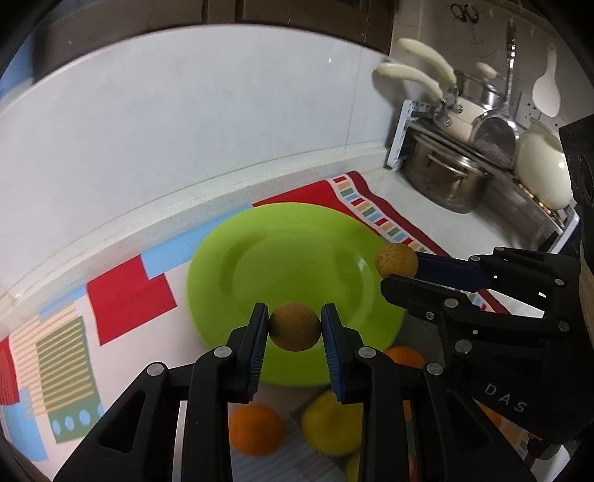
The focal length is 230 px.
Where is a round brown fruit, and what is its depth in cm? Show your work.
Location: (294, 326)
Opposite edges: (295, 301), (295, 352)
Span in the image = 352 - 301 = 51 px
True span: about 2.6 cm
Depth = focal length * true span / span in the image = 230 * 2.6 / 51 = 11.7 cm
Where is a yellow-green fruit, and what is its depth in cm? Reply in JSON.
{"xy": [330, 422], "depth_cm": 11.0}
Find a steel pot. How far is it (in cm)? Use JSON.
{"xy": [445, 178], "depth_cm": 33.5}
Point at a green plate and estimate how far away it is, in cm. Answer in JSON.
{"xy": [297, 259], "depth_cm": 25.1}
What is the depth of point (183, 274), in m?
0.229
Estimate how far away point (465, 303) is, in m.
0.081
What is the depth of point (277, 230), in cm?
27.3
